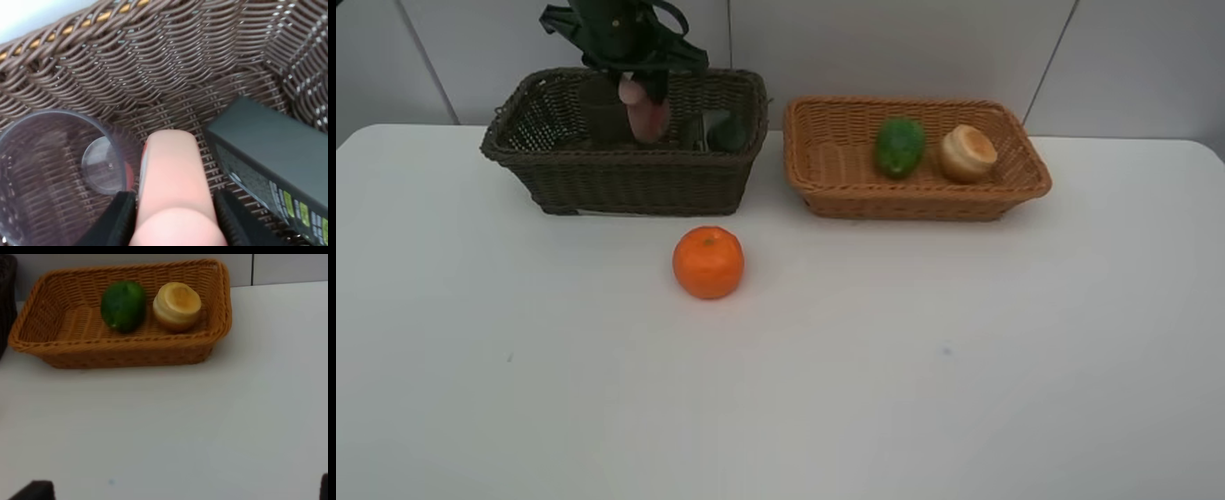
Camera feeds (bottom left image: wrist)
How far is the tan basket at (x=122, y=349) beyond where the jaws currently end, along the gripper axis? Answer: Something like 37.9 cm.
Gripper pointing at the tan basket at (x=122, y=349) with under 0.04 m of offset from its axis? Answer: no
